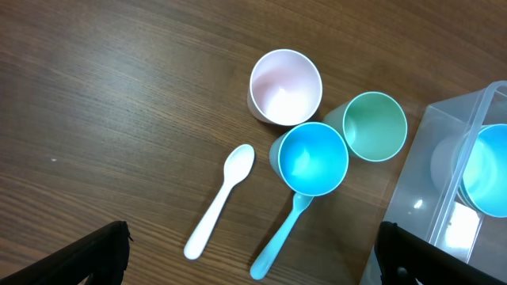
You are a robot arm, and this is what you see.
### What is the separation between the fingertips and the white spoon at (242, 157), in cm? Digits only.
23.4

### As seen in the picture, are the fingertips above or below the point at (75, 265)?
above

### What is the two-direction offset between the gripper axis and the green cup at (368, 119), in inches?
5.9 right and 1.9 down

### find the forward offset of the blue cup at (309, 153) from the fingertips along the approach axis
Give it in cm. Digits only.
22.4

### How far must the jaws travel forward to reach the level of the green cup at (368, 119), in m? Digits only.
0.242

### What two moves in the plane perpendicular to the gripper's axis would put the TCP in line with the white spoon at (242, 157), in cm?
1.5 left and 8.8 down

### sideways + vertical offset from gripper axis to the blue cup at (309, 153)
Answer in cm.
7.2 right and 8.6 down

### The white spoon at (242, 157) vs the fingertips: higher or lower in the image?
higher

